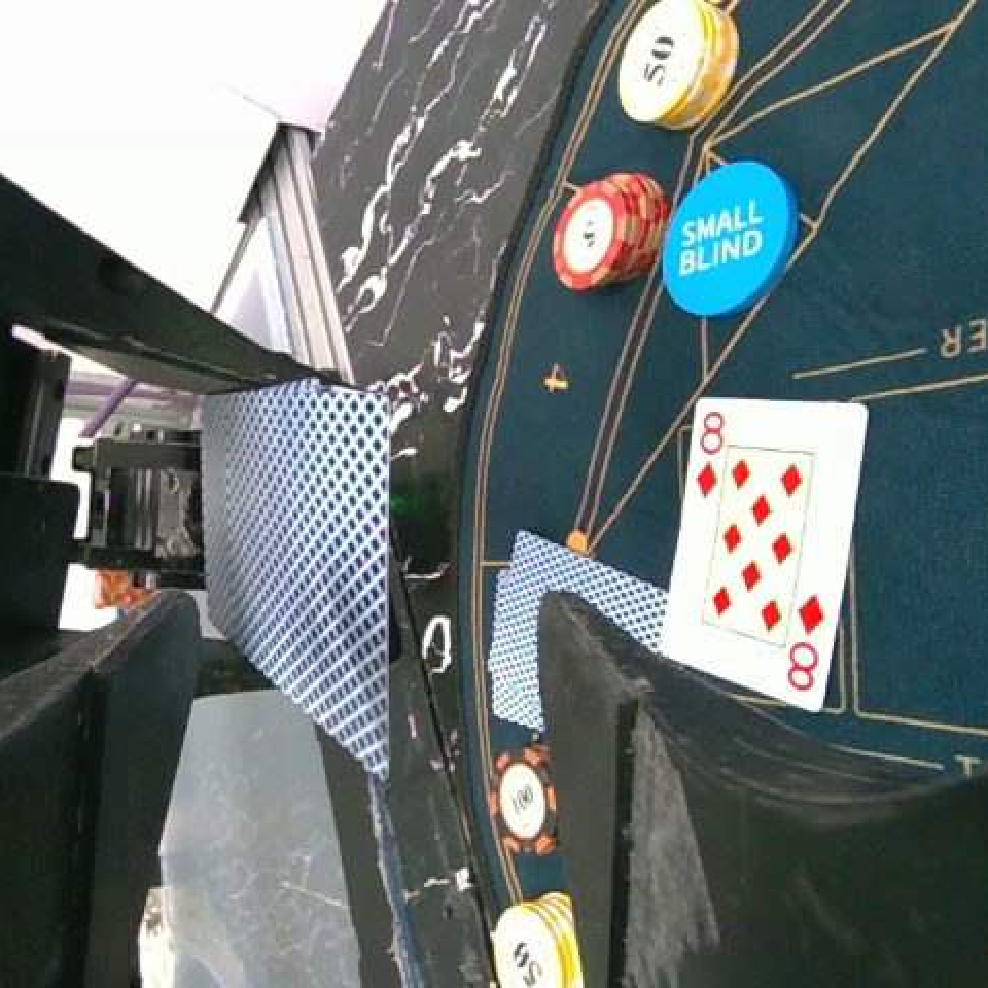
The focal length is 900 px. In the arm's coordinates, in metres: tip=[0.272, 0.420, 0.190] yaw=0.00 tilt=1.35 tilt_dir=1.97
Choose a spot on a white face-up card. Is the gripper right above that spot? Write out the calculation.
White face-up card: at (774, 464)
Where the gripper would land: (362, 608)
Offset right in the image ≈ -0.033 m (measured in the arm's xy plane; from this camera angle, the point appears right of the landing spot)
Offset up in the image ≈ 0.057 m
Image right, in the arm's axes = (cos(yaw), sin(yaw)) = (cos(0.00), sin(0.00)) = (1.000, 0.000)
Image up, in the arm's axes = (-sin(yaw), cos(yaw)) = (0.000, 1.000)
Move = offset right * image right + offset up * image up = -0.033 * (1.000, 0.000) + 0.057 * (0.000, 1.000) = (-0.033, 0.057) m
Goal = tip + move = (0.272, 0.420) + (-0.033, 0.057) = (0.239, 0.477) m
Length of the move = sqrt((-0.033)^2 + 0.057^2) = 0.066 m
Lined up (within 0.02 m)? 0.066 >= 0.02, so no
